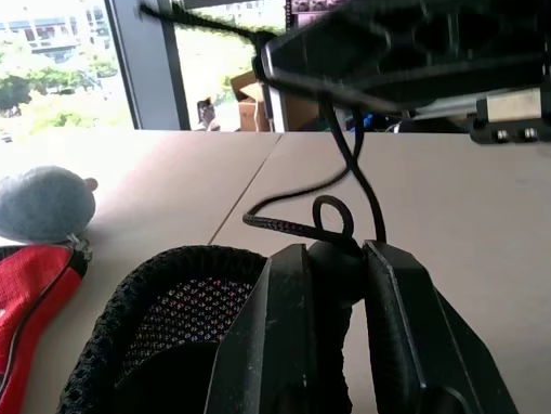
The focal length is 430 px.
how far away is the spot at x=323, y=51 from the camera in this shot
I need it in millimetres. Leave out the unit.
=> 95
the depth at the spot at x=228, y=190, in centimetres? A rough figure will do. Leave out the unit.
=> 43
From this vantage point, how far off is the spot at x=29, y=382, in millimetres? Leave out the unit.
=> 236
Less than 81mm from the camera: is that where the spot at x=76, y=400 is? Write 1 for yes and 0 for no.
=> 0
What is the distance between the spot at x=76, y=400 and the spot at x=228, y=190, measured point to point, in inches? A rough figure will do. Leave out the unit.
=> 12
